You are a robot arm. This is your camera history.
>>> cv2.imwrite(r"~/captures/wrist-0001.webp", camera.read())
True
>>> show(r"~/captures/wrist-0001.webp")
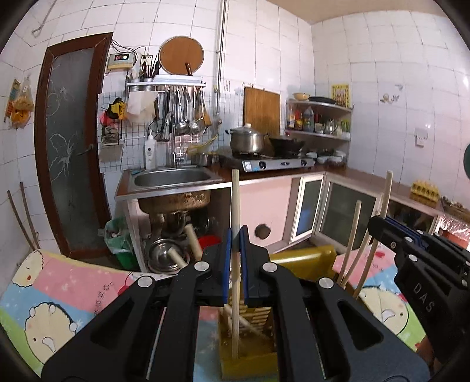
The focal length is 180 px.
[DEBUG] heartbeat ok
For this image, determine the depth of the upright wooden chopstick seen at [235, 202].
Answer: The upright wooden chopstick seen at [235, 202] is at a depth of 13.5 centimetres.
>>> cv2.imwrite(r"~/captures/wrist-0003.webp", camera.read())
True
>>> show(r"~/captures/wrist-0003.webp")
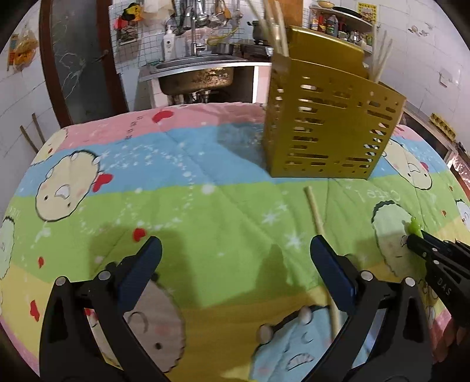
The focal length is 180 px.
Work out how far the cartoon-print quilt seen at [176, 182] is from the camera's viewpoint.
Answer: Measured from the camera, the cartoon-print quilt seen at [176, 182] is 18.7 centimetres away.
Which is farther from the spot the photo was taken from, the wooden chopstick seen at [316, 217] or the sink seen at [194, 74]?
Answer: Depth comparison of the wooden chopstick seen at [316, 217] and the sink seen at [194, 74]: the farther is the sink.
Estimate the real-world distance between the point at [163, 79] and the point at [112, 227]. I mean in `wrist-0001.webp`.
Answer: The distance separating the point at [163, 79] and the point at [112, 227] is roughly 113.8 centimetres.
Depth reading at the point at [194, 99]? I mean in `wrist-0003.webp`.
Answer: The depth of the point at [194, 99] is 119.0 centimetres.
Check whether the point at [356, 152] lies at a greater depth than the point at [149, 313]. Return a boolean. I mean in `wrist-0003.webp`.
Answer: true
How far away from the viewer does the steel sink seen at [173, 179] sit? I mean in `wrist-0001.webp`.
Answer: The distance from the camera to the steel sink seen at [173, 179] is 102.6 centimetres.
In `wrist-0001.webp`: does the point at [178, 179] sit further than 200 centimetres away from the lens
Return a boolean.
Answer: false
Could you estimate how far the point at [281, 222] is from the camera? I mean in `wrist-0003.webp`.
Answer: The estimated depth of the point at [281, 222] from the camera is 16.1 centimetres.
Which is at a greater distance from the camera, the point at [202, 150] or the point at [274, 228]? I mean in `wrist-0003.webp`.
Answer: Comparing the point at [274, 228] and the point at [202, 150], the more distant object is the point at [202, 150].
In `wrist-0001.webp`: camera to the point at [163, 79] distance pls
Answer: In camera coordinates, the point at [163, 79] has a depth of 108.3 centimetres.
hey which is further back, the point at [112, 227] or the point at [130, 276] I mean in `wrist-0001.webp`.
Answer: Comparing the point at [130, 276] and the point at [112, 227], the more distant object is the point at [112, 227].
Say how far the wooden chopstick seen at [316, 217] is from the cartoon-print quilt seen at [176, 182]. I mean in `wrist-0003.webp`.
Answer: As the crow flies, the wooden chopstick seen at [316, 217] to the cartoon-print quilt seen at [176, 182] is 14.8 centimetres.
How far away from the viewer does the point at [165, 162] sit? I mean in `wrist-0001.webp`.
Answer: From where the picture was taken, the point at [165, 162] is about 130.2 centimetres away.
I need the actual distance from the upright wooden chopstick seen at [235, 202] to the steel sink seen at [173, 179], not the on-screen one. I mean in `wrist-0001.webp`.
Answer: The segment joining the upright wooden chopstick seen at [235, 202] and the steel sink seen at [173, 179] has a length of 96.2 centimetres.
